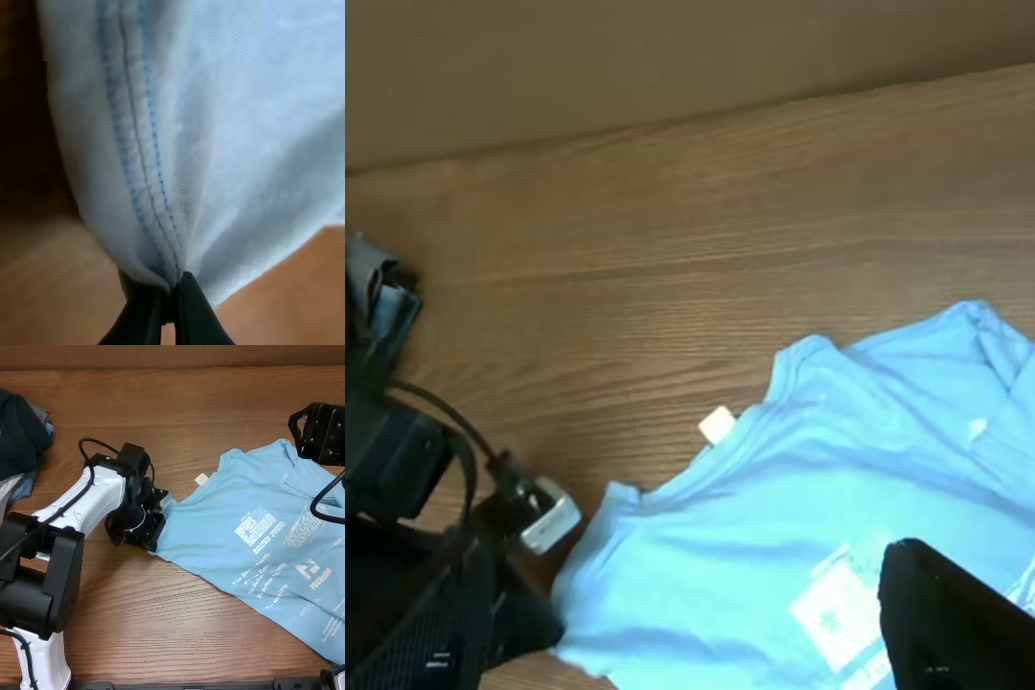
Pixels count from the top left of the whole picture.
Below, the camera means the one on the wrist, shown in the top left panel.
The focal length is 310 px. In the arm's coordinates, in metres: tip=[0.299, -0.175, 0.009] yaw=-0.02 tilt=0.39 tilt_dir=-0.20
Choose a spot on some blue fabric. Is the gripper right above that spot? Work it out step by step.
Blue fabric: at (266, 114)
Where the gripper would land: (155, 256)
Offset right in the image ≈ 0.045 m
Offset up in the image ≈ 0.041 m
Image right, in the arm's axes = (cos(yaw), sin(yaw)) = (cos(-0.02), sin(-0.02)) = (1.000, -0.020)
Image up, in the arm's axes = (-sin(yaw), cos(yaw)) = (0.020, 1.000)
Move = offset right · image right + offset up · image up = 0.045 · (1.000, -0.020) + 0.041 · (0.020, 1.000) = (0.046, 0.040) m
New position = tip + move = (0.299, -0.175) + (0.046, 0.040) = (0.345, -0.135) m
Distance to move = √(0.046² + 0.040²) = 0.061 m
Lined up (within 0.02 m)? 0.061 ≥ 0.02, so no
